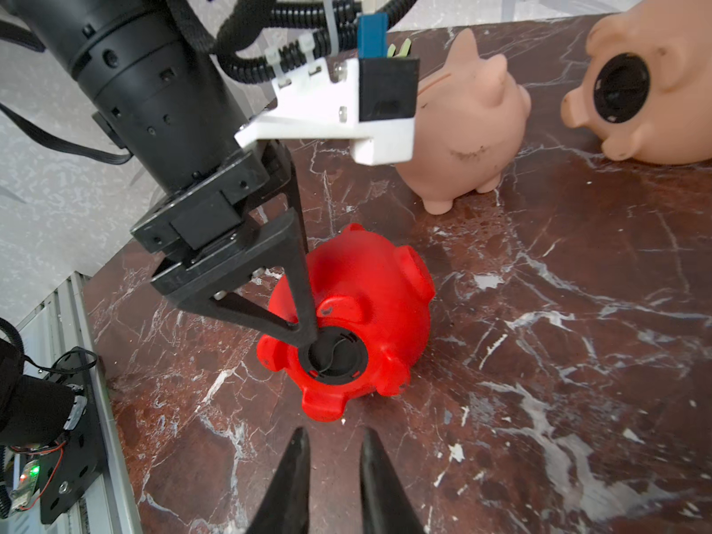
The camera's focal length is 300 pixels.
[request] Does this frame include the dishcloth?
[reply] no
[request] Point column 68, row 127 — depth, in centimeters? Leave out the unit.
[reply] 45.7
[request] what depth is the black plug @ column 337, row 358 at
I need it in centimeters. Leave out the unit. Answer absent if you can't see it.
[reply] 19.1
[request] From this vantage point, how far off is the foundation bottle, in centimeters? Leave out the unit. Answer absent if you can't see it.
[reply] absent
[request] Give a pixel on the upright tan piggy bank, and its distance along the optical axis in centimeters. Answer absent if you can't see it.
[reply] column 468, row 125, 24.3 cm
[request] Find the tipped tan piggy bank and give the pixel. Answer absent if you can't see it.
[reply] column 676, row 92
